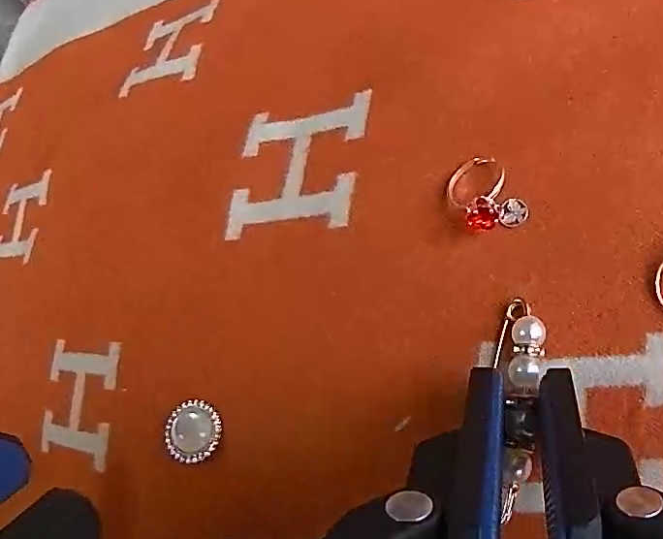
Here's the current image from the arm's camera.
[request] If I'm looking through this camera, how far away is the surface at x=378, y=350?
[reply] 14.9 centimetres
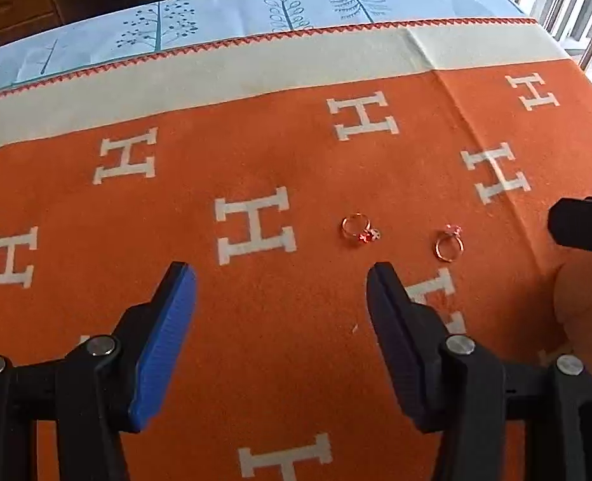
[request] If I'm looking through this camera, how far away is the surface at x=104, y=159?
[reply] 25.6 centimetres
